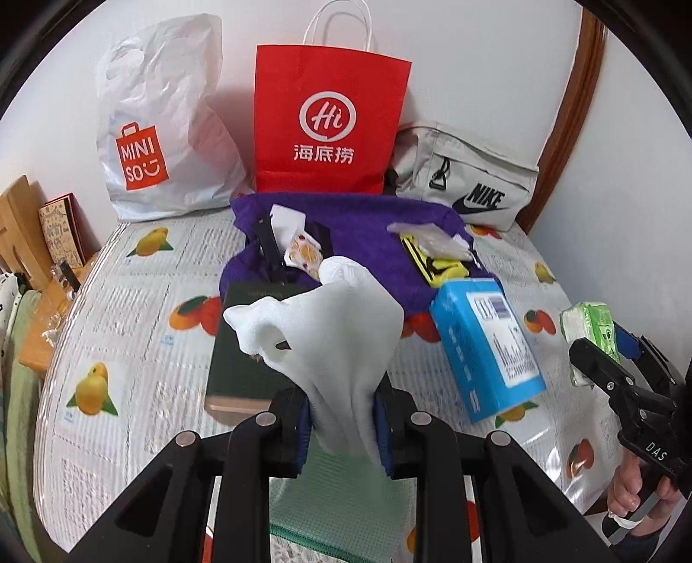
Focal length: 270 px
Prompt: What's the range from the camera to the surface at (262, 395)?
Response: Close to 0.174 m.

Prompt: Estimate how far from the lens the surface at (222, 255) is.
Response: Roughly 0.333 m from the viewpoint.

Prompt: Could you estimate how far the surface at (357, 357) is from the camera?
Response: 0.101 m from the camera.

